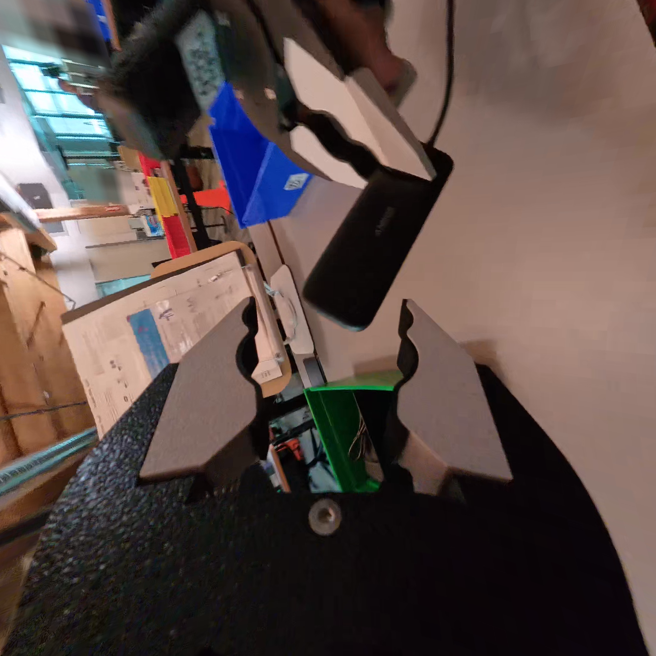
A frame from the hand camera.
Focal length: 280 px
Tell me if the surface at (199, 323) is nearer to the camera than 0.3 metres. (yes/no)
No.
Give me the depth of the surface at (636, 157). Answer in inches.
6.5 inches.
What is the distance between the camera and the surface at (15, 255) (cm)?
495.2 centimetres.
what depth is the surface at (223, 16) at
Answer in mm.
155 millimetres.
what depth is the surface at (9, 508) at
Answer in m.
2.732 metres.
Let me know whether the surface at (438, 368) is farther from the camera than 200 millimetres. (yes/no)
No.
